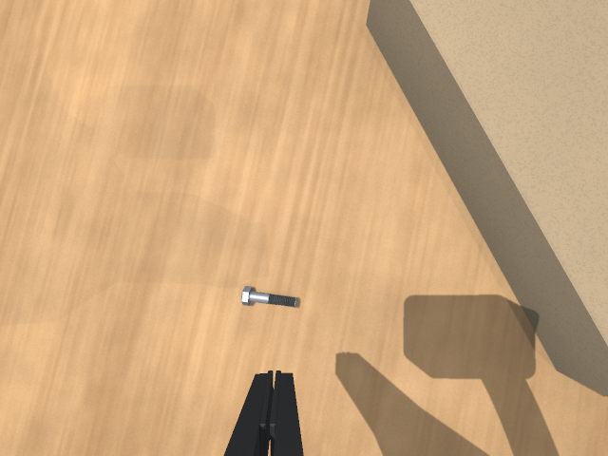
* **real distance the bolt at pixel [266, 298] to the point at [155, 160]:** 108 mm
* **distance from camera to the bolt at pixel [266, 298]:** 172 mm
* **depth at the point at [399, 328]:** 174 mm
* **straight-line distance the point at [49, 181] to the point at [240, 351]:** 157 mm
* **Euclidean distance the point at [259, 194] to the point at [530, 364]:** 175 mm
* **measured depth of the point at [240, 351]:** 178 mm
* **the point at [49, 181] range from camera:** 194 mm
